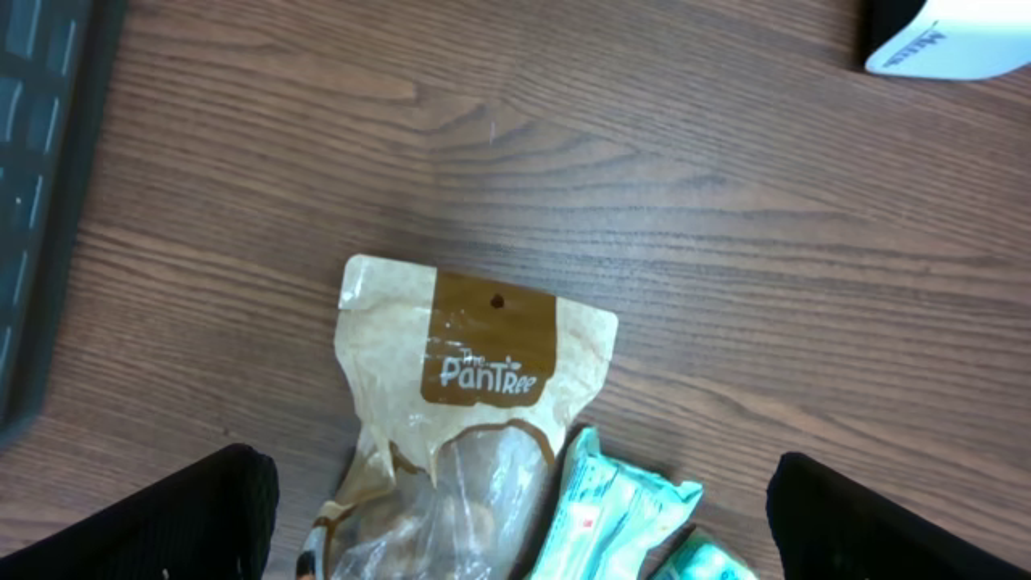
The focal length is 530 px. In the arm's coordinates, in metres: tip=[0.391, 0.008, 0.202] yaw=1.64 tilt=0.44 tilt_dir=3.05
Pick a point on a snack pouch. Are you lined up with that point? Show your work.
Snack pouch: pixel (474, 355)
Spot straight below the gripper: (491, 354)
Offset right in the picture: about -0.008 m
Offset up in the picture: about 0.001 m
Picture right, in the arm's axes = (cos(yaw), sin(yaw)) = (cos(1.64), sin(1.64)) = (-0.069, 0.998)
Picture up, in the arm's axes = (-sin(yaw), cos(yaw)) = (-0.998, -0.069)
Move = offset right * picture right + offset up * picture up = -0.008 * (-0.069, 0.998) + 0.001 * (-0.998, -0.069) = (0.000, -0.008) m
Target = tip + move = (0.391, 0.008) + (0.000, -0.008) = (0.391, 0.000) m
Length of the move = sqrt(0.000^2 + (-0.008)^2) = 0.008 m
Lined up (within 0.02 m)? 0.008 < 0.02, so yes
